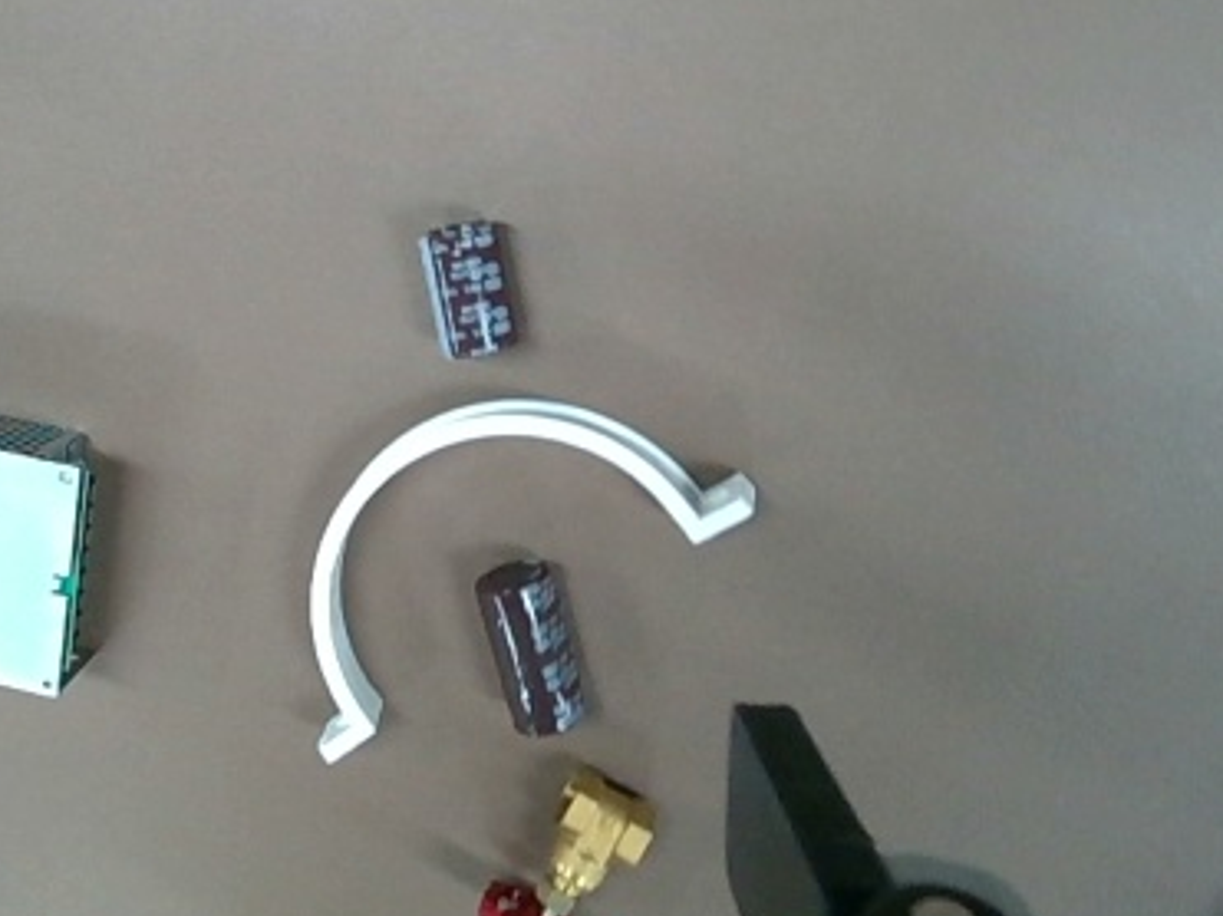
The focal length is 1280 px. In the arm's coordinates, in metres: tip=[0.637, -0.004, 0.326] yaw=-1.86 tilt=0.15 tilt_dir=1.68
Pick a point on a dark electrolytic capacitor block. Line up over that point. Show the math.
Dark electrolytic capacitor block: at (522, 598)
Spot straight below the gripper: (524, 327)
Offset right in the picture: about 0.000 m
Offset up in the picture: about -0.099 m
Picture right, in the arm's axes = (cos(yaw), sin(yaw)) = (cos(-1.86), sin(-1.86)) = (-0.285, -0.958)
Picture up, in the arm's axes = (-sin(yaw), cos(yaw)) = (0.958, -0.285)
Move = offset right * picture right + offset up * picture up = 0.000 * (-0.285, -0.958) + (-0.099) * (0.958, -0.285) = (-0.095, 0.028) m
Target = tip + move = (0.637, -0.004) + (-0.095, 0.028) = (0.542, 0.024) m
Distance to move = sqrt((-0.095)^2 + 0.028^2) = 0.099 m
Already lined up (within 0.02 m)? 0.099 >= 0.02, so no
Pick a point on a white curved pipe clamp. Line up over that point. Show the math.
White curved pipe clamp: at (710, 509)
Spot straight below the gripper: (524, 327)
Offset right in the picture: about 0.069 m
Offset up in the picture: about -0.065 m
Picture right, in the arm's axes = (cos(yaw), sin(yaw)) = (cos(-1.86), sin(-1.86)) = (-0.285, -0.958)
Picture up, in the arm's axes = (-sin(yaw), cos(yaw)) = (0.958, -0.285)
Move = offset right * picture right + offset up * picture up = 0.069 * (-0.285, -0.958) + (-0.065) * (0.958, -0.285) = (-0.082, -0.048) m
Target = tip + move = (0.637, -0.004) + (-0.082, -0.048) = (0.555, -0.052) m
Distance to move = sqrt((-0.082)^2 + (-0.048)^2) = 0.095 m
Already lined up (within 0.02 m)? 0.095 >= 0.02, so no
